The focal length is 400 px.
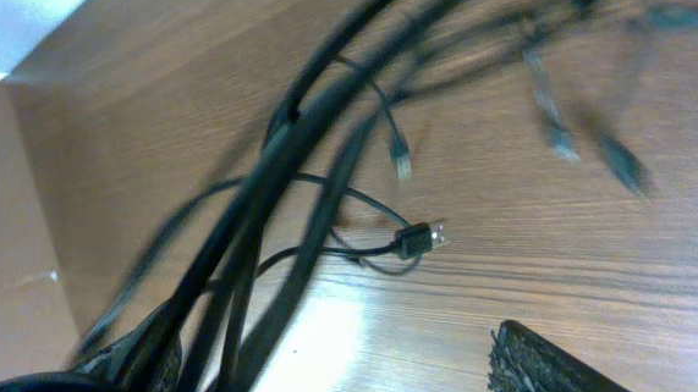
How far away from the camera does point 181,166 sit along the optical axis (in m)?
0.506

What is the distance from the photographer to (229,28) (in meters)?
0.408

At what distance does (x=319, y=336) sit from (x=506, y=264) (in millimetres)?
222

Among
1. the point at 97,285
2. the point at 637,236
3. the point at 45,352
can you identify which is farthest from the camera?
the point at 45,352

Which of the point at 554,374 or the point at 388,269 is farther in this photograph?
the point at 388,269

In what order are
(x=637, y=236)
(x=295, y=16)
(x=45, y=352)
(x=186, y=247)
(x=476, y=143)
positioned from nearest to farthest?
1. (x=637, y=236)
2. (x=476, y=143)
3. (x=295, y=16)
4. (x=186, y=247)
5. (x=45, y=352)

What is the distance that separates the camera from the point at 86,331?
32.84 inches

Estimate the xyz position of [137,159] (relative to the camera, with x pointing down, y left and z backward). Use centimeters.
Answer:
(-5.3, 30.5, -56.4)

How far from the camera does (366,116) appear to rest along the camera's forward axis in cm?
33.7

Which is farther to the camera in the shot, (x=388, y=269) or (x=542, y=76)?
(x=388, y=269)

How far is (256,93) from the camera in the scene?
404 mm

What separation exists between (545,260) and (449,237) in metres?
0.071

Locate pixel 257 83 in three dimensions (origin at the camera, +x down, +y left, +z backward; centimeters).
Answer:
(-11.4, 9.3, -40.0)

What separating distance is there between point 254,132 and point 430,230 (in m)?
0.212

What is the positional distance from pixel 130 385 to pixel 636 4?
0.291 metres

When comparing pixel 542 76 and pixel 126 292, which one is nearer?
pixel 542 76

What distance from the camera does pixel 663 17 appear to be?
0.218 metres

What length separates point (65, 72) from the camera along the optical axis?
64.1cm

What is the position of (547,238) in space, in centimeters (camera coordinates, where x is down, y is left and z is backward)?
(3.0, -13.8, -27.7)

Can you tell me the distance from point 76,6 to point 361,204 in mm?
551

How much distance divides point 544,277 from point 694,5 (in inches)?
7.10

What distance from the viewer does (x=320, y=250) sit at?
400 millimetres

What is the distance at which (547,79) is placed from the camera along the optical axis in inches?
10.08
